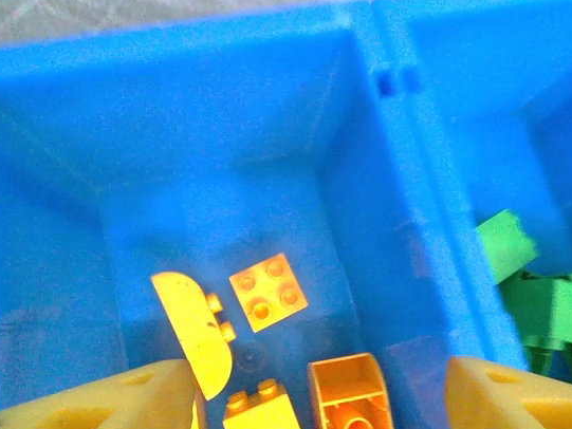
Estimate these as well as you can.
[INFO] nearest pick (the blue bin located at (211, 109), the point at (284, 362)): blue bin located at (211, 109)
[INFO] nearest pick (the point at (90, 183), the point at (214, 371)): point at (214, 371)
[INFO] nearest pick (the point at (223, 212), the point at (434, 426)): point at (434, 426)
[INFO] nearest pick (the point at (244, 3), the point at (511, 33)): point at (511, 33)
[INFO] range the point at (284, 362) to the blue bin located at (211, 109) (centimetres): 13.7
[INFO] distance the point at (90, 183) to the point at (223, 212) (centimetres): 7.1
